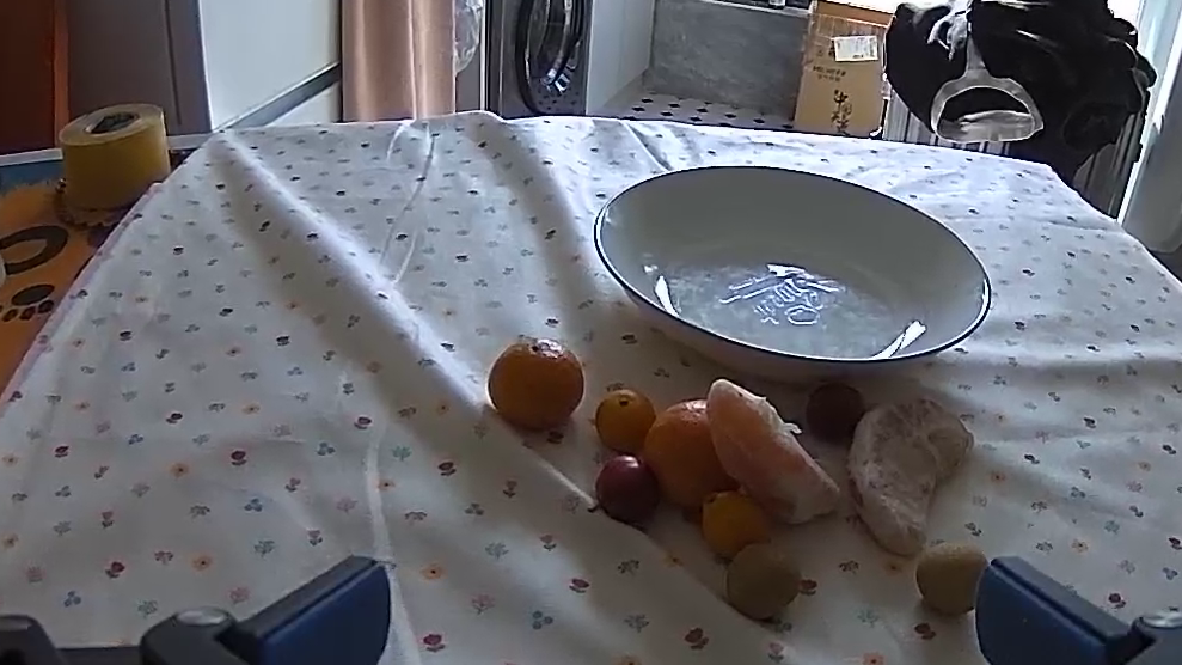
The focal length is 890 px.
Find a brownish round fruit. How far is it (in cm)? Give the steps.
Location: (533, 383)
Endpoints: (488, 384), (583, 384)
Span in pixels = 583 - 488 = 95 px
Real span ~ 4.0 cm
Depth = focal length * real span / span in pixels = 890 * 4.0 / 95 = 37.5 cm
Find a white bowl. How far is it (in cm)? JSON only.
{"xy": [792, 275], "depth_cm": 49.6}
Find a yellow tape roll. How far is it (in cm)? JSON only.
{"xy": [115, 157], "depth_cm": 49.5}
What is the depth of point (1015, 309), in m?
0.505
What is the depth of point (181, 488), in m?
0.311
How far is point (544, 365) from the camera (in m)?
0.362
